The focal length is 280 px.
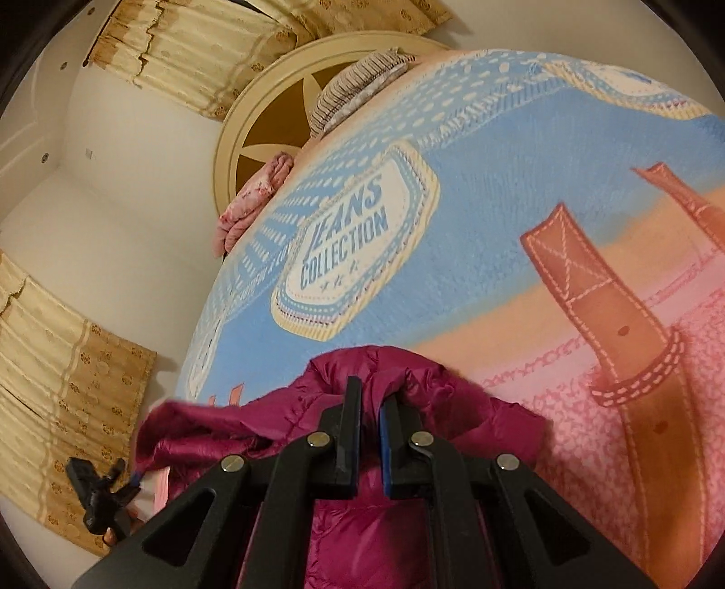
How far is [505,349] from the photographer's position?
6.28 inches

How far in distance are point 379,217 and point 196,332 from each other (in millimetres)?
1013

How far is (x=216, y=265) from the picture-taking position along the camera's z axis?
7.030 ft

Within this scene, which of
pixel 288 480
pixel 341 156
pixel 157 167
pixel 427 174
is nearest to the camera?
pixel 288 480

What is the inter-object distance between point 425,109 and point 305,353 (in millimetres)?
522

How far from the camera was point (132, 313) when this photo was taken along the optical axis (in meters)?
1.471

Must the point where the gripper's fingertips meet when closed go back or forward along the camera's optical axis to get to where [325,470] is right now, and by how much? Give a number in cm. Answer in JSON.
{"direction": "back", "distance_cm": 5.9}

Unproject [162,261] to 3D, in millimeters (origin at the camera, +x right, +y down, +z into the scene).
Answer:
(-1682, -410, 1835)

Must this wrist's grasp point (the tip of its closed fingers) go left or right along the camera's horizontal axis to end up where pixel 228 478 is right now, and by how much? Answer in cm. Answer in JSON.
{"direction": "left", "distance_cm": 3.9}

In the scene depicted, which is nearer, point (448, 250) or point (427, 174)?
point (448, 250)

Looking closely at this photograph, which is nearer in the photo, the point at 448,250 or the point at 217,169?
the point at 448,250

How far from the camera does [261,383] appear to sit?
36.4 centimetres

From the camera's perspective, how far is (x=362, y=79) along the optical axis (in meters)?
0.931

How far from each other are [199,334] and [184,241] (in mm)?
1511

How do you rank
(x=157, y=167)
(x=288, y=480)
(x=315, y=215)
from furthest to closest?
(x=157, y=167) > (x=315, y=215) > (x=288, y=480)

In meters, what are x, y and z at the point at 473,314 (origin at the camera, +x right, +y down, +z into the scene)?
(0.076, 0.002, 0.189)

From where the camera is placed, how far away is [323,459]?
74mm

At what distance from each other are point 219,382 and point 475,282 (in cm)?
50.4

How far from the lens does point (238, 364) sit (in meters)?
0.456

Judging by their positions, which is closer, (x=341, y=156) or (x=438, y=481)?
(x=438, y=481)

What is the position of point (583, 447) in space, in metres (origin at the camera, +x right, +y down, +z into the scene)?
(0.109, 0.068, 0.095)

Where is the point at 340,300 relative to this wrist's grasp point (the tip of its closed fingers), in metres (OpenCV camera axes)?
(-0.032, -0.049, 0.195)

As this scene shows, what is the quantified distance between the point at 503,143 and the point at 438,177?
0.091 meters

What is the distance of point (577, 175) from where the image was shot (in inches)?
6.38

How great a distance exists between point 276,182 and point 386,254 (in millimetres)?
1115

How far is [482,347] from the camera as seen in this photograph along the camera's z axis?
0.172m

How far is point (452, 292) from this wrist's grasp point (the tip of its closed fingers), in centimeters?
11.9
